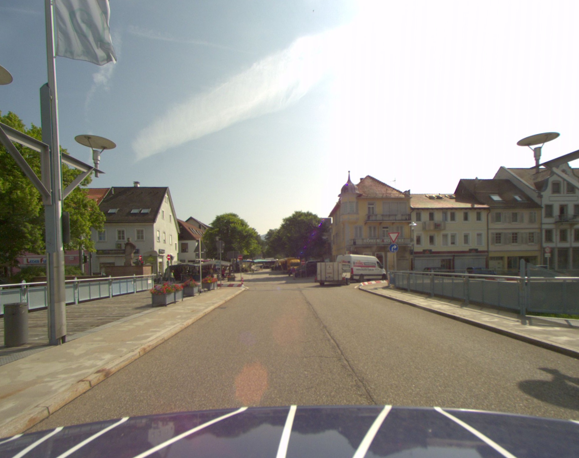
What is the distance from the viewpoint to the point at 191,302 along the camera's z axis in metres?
12.0

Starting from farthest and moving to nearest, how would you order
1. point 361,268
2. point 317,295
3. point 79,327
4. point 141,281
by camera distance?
point 361,268, point 141,281, point 317,295, point 79,327

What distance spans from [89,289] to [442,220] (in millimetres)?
39180

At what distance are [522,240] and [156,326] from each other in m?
47.3

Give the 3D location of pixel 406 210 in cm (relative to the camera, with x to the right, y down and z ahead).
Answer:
(1566, -227, 3789)

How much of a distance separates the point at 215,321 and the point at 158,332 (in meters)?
1.95

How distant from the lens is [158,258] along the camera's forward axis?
36406 millimetres

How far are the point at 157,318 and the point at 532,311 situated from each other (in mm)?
10385

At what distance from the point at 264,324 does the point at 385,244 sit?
30.7 m

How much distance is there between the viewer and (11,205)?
57.6 feet

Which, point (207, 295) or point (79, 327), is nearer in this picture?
point (79, 327)

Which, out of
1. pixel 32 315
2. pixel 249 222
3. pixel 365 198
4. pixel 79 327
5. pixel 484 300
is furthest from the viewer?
pixel 249 222

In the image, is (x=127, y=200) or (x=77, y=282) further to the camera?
(x=127, y=200)

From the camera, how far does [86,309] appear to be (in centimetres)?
1051

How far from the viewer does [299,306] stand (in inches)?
428

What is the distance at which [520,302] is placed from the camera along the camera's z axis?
7118 mm

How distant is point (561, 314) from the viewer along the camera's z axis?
6467 millimetres

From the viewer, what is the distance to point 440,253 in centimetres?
3726

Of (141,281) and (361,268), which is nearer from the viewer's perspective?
(141,281)

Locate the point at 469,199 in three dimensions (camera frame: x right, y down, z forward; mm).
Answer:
(26309, -4135, 41449)

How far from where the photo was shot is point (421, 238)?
1482 inches

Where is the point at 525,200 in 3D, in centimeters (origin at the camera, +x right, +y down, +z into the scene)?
(3363, -388, 4025)

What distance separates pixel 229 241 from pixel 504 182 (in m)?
42.9
